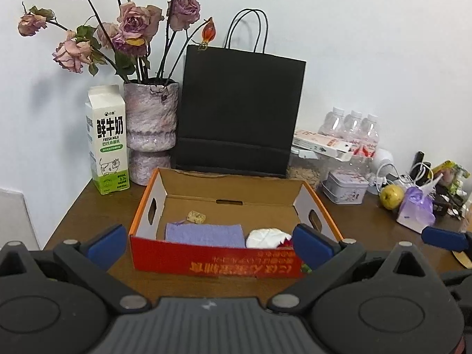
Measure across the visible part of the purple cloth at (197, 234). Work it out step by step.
Actual span: about 14.3 cm
Opposite edges: (165, 234), (244, 236)
Span in pixels = sqrt((244 - 165)^2 + (236 - 234)^2) = 79 px
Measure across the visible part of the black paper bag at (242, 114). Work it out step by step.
Actual span: about 25.4 cm
Opposite edges: (179, 105), (296, 122)
Span in pixels = sqrt((296 - 179)^2 + (122 - 105)^2) = 118 px
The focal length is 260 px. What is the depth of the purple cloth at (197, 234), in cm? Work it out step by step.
Depth = focal length * actual span / span in pixels = 260 * 14.3 / 79 = 47.1 cm
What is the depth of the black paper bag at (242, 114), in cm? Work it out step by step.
Depth = focal length * actual span / span in pixels = 260 * 25.4 / 118 = 56.0 cm
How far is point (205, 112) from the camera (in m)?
0.547
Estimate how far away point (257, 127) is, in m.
0.553
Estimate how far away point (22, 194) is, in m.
0.749
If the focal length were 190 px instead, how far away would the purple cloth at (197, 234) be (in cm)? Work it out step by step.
Depth = focal length * actual span / span in pixels = 190 * 14.3 / 79 = 34.4 cm
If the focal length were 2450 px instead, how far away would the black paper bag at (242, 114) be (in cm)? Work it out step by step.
Depth = focal length * actual span / span in pixels = 2450 * 25.4 / 118 = 527.4 cm
